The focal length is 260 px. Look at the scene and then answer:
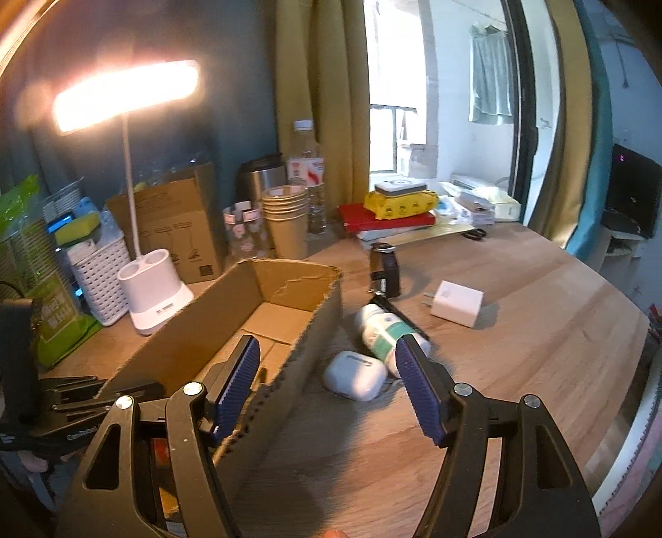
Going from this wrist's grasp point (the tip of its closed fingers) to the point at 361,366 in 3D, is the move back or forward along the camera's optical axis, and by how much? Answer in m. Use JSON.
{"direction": "forward", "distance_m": 0.081}

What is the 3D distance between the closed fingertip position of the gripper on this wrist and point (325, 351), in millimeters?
129

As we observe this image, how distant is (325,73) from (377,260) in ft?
1.15

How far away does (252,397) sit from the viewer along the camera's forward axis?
13.1 centimetres

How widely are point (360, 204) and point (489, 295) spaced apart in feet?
1.04

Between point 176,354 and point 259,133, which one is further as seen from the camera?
point 259,133

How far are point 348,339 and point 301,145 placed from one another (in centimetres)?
33.9

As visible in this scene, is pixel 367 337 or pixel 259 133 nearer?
pixel 367 337

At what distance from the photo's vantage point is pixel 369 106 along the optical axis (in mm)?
405

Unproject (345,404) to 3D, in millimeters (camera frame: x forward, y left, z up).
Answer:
(201, -15, -116)

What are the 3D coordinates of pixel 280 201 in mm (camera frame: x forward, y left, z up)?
(357, 68, 100)

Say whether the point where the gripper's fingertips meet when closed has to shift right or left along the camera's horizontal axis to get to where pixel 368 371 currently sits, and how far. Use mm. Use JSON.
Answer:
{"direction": "right", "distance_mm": 34}

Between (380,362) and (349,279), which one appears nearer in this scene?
(380,362)

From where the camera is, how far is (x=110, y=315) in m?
0.28

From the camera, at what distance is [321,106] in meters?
0.40

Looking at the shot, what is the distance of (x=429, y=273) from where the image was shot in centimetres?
36.1

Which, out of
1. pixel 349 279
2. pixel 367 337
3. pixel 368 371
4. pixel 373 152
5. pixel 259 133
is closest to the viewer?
pixel 368 371

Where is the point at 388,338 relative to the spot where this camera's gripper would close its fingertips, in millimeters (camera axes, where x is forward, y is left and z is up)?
(84, -52, -22)

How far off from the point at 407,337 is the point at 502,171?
2454mm

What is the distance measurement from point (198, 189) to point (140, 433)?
324 mm

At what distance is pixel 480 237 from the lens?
1.427 feet

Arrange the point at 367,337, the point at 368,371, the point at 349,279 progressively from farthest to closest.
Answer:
the point at 349,279
the point at 367,337
the point at 368,371

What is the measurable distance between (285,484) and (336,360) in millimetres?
120

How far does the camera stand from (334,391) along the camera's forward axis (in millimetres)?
205

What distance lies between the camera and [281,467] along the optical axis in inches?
5.95

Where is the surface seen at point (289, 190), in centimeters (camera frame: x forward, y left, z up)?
(40.3, 6.2, 13.1)

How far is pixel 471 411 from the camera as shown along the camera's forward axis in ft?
0.20
